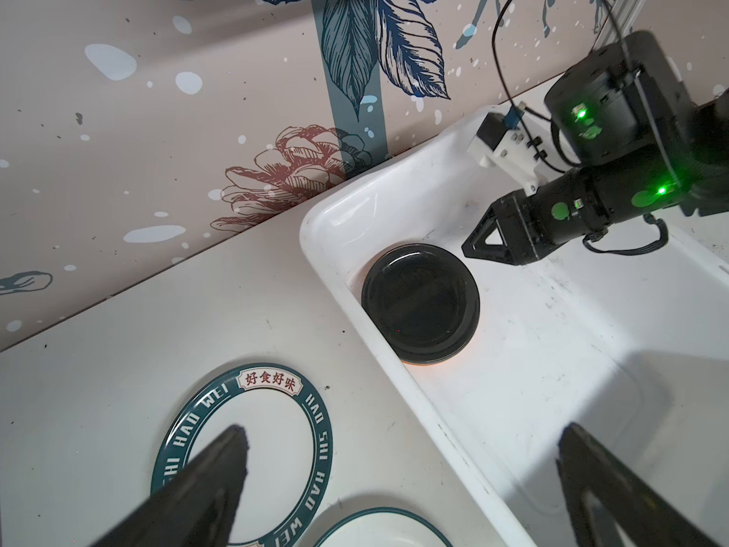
Someone wants to drag the lettered plate at (263, 397) to the black plate at (421, 294). Do they drag it right or left in the picture? right
in the photo, does the black plate at (421, 294) have to go down or up to get to the lettered plate at (263, 397)? down
Does a 0.3 m forward stroke of the gripper carry the fingertips past the lettered plate at (263, 397)? Write 1 for yes and 0 for no. 1
